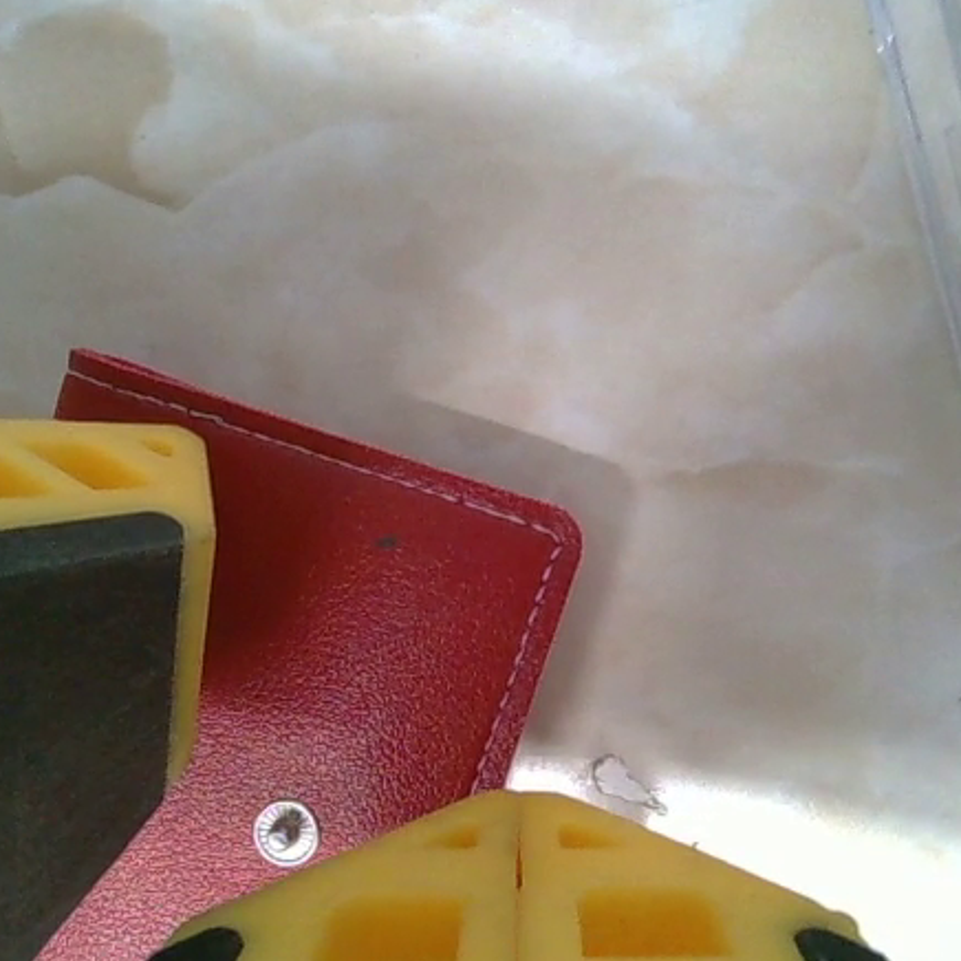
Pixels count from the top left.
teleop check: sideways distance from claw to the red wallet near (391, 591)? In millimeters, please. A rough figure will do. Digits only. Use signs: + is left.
17
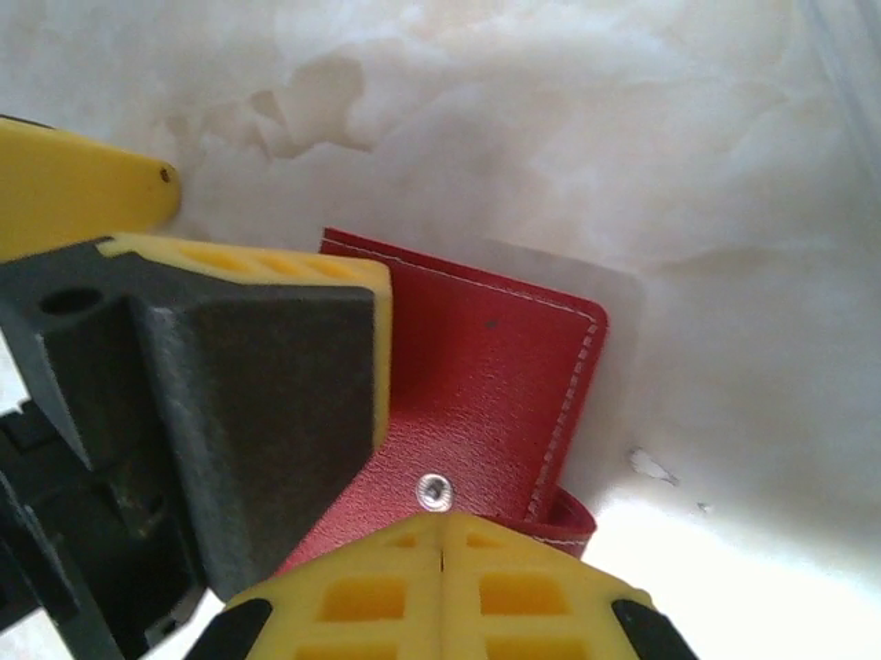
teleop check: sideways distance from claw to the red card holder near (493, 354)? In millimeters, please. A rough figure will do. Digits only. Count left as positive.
-11
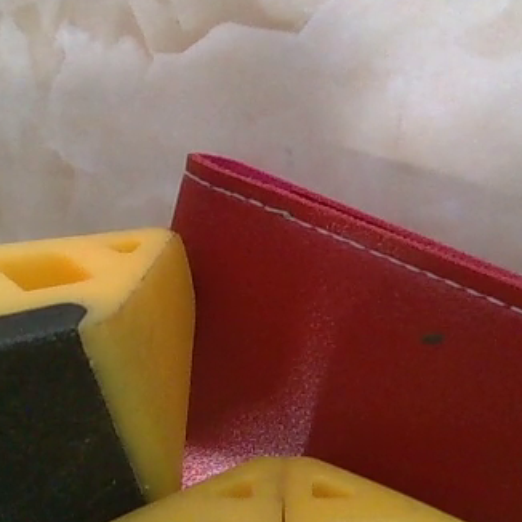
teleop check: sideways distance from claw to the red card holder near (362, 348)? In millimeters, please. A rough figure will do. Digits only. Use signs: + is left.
-11
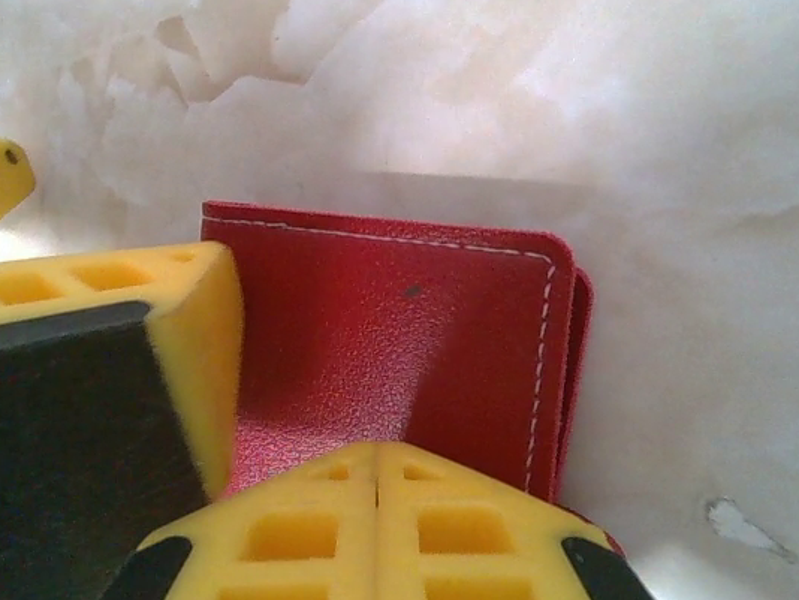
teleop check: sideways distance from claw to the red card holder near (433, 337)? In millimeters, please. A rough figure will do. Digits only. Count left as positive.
-9
